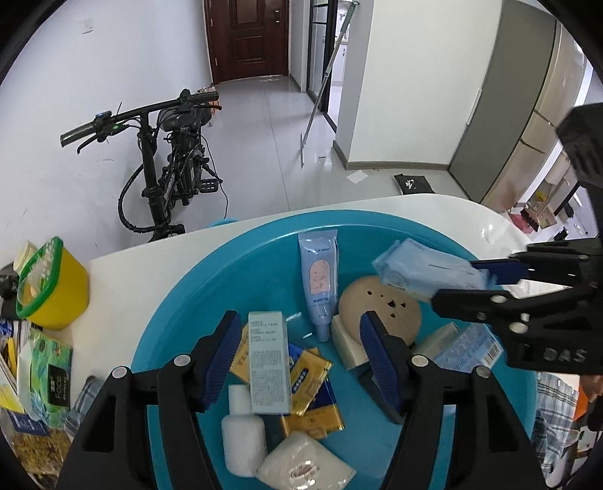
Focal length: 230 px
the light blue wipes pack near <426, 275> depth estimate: 0.136 metres
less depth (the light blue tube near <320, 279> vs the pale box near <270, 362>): the pale box
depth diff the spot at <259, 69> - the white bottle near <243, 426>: 2.626 metres
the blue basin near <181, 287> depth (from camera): 0.161 metres
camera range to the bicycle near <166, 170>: 0.792 metres
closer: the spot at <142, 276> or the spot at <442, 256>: the spot at <442, 256>
